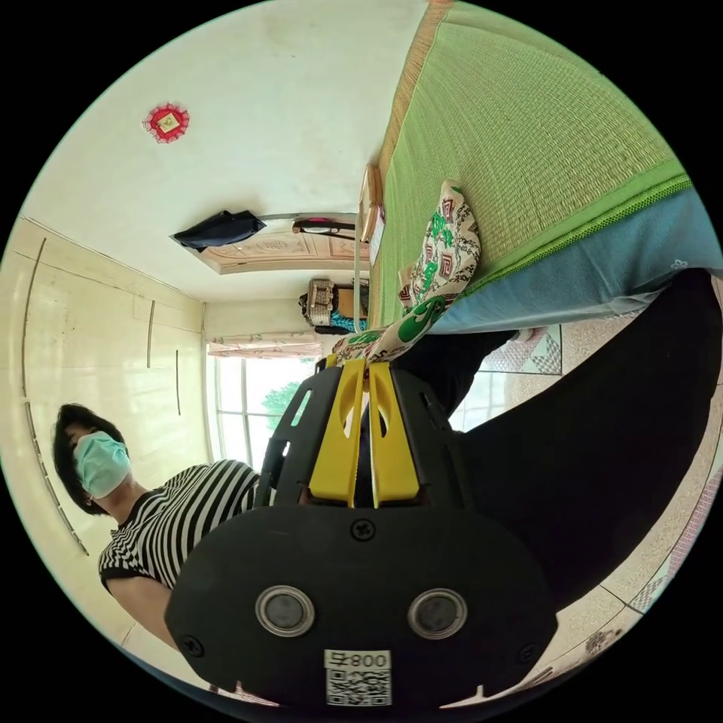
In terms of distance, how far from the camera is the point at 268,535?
0.136 feet

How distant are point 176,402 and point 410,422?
11.977ft

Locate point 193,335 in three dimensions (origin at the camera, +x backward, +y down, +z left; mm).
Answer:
(-2717, -537, 2765)

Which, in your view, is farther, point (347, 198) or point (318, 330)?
point (318, 330)

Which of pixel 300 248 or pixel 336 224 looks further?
pixel 300 248

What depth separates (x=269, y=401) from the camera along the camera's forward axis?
10.877 feet

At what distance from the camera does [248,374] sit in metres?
3.235

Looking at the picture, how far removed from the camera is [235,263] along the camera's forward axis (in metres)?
2.025

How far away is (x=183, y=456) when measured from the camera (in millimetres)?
2392

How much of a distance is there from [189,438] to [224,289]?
2385 mm

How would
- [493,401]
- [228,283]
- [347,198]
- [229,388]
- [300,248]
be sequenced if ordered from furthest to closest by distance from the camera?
[229,388] > [228,283] > [300,248] > [347,198] > [493,401]

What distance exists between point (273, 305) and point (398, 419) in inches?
136.37

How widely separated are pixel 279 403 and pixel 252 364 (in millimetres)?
782

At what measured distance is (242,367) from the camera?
321.1 centimetres

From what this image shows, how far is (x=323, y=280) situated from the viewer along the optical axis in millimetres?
2478

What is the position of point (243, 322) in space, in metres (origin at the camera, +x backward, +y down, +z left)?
(-3.024, -0.740, 1.966)

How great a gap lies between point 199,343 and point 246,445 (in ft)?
6.402

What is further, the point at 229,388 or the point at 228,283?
the point at 229,388

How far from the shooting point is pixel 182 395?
2510 millimetres

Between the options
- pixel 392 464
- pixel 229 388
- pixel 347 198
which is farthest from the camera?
pixel 229 388

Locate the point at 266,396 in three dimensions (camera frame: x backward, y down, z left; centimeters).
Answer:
(-330.4, 45.6, 166.2)

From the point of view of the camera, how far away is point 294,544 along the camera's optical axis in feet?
0.133

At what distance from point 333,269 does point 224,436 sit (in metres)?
3.427
